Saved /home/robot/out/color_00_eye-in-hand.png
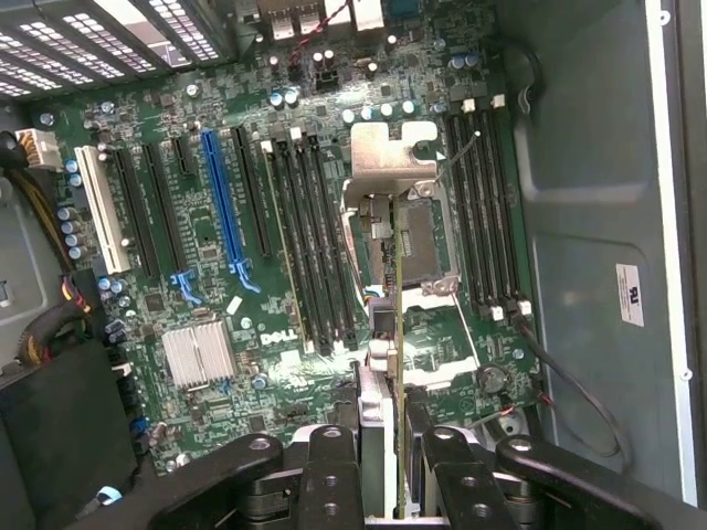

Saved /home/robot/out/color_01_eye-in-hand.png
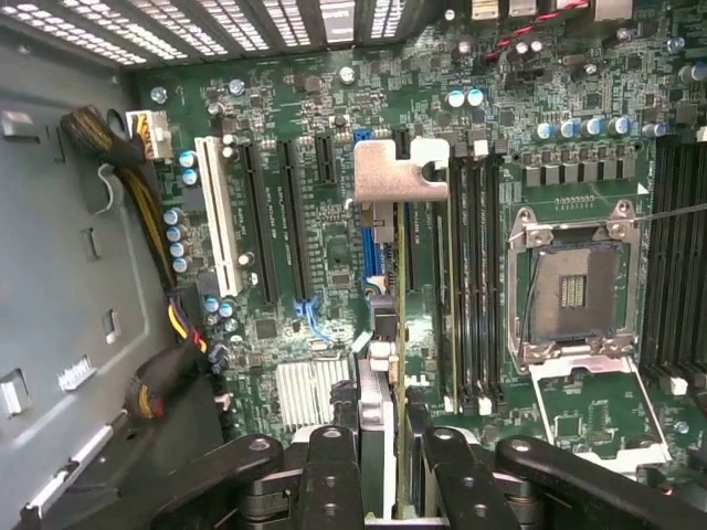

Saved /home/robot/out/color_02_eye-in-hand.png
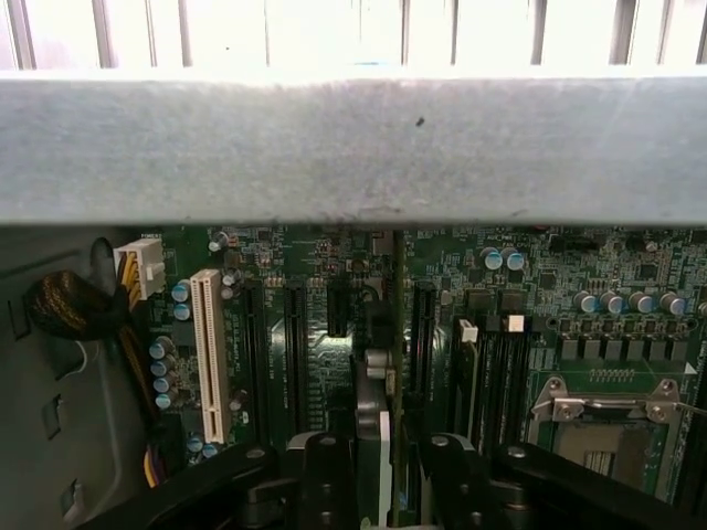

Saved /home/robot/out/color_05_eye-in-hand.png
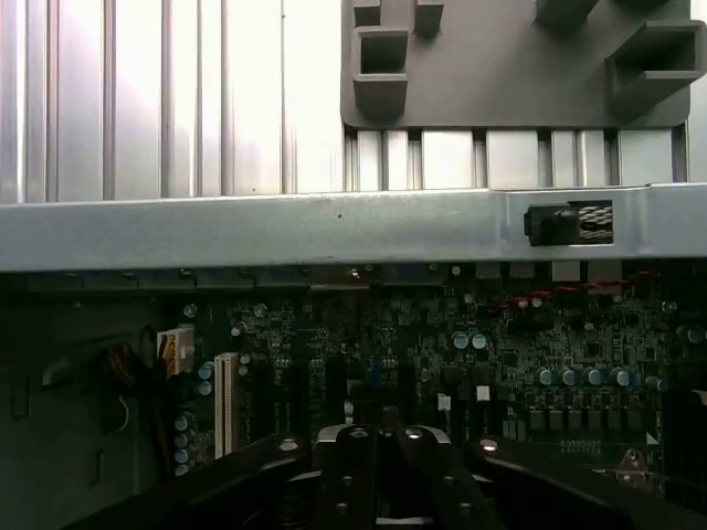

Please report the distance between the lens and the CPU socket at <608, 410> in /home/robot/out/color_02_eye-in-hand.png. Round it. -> From the lens, the CPU socket at <608, 410> in /home/robot/out/color_02_eye-in-hand.png is about 22 cm away.
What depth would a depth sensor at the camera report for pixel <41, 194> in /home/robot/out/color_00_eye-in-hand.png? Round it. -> Along the camera's viewing axis, pixel <41, 194> in /home/robot/out/color_00_eye-in-hand.png is 28 cm out.
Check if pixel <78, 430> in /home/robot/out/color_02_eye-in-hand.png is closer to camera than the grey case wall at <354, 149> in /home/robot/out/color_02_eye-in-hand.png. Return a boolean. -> false
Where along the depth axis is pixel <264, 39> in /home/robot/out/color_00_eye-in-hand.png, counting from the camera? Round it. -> Seen from the camera, pixel <264, 39> in /home/robot/out/color_00_eye-in-hand.png lies at a depth of 29 cm.
